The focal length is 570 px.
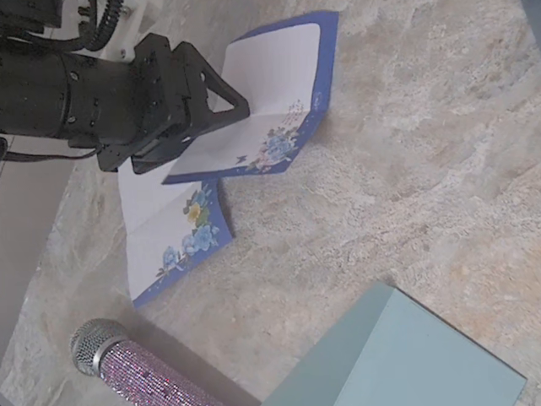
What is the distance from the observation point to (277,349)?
460 millimetres

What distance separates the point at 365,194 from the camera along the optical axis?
0.44 m

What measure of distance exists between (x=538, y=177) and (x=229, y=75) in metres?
0.33

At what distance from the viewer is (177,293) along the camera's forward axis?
55.1 cm

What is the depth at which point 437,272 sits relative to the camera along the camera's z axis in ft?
1.26

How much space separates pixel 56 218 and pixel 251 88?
0.963 ft

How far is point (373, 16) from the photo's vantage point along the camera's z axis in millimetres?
482

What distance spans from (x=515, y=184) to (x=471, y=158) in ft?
0.13

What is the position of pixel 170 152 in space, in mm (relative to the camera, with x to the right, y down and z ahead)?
(-75, -36, 486)

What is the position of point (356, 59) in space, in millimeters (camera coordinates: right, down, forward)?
(76, -112, 482)

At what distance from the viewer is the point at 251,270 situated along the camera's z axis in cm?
50.0

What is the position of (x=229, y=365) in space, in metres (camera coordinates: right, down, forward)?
(-0.030, 0.129, 0.487)

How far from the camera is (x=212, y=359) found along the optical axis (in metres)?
0.50

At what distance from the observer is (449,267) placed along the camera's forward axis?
1.248 feet

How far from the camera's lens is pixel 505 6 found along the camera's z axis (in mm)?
402

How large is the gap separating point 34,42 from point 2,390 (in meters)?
0.42

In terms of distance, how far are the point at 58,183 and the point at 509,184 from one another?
56.2 cm
